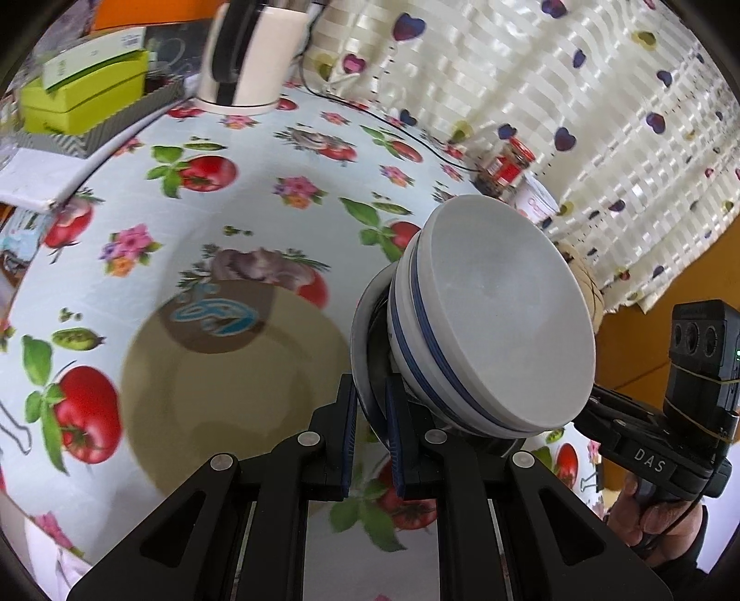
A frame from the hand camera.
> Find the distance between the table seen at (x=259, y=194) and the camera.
25.2 cm
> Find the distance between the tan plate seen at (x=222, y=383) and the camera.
14.7 cm
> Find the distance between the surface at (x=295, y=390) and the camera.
16.3 cm
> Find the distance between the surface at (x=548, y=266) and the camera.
13.8 cm
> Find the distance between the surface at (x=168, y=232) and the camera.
19.1 cm
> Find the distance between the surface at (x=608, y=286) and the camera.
76.7 cm
